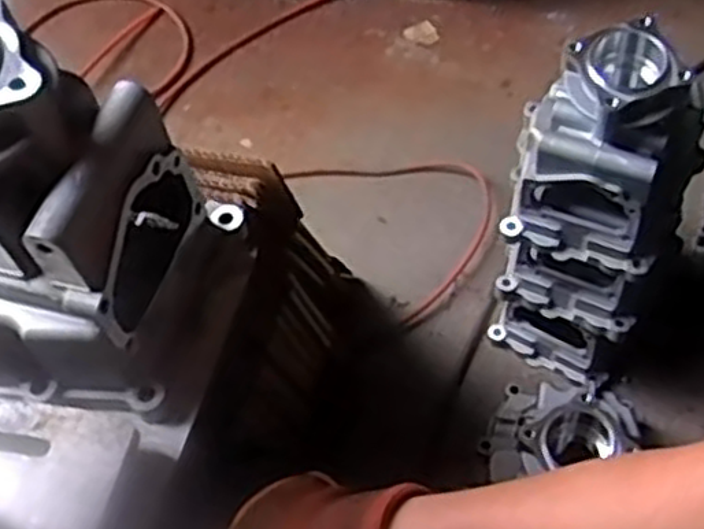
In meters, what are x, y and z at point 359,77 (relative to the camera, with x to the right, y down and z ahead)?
(0.013, -0.300, 1.441)

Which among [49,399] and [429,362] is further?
[429,362]

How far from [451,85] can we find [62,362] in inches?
40.66

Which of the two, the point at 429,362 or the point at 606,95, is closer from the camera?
the point at 606,95

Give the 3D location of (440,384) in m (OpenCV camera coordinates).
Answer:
(0.109, 0.148, 1.092)

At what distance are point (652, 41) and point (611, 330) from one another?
32.5 cm

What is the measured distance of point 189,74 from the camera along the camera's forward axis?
1.468 m

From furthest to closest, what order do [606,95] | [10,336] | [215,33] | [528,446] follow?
[215,33]
[528,446]
[606,95]
[10,336]

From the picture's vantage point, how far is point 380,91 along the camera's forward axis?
4.692 feet

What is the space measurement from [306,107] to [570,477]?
1026mm

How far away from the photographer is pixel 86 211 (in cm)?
47.3

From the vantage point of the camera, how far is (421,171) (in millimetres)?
1343

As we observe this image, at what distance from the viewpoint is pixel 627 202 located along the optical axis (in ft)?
2.702

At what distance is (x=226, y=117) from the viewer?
4.566ft

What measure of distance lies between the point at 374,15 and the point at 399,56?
98mm

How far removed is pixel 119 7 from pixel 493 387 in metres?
0.978

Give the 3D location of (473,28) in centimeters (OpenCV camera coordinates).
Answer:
(20.7, -40.1, 151.4)

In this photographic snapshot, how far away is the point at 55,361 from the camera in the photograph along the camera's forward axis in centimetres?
53.3

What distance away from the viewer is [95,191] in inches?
18.72

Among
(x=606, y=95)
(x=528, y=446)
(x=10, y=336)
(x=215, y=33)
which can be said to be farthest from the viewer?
(x=215, y=33)

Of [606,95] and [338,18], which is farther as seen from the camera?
[338,18]

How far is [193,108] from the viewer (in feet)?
4.616

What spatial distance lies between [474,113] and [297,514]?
3.274ft
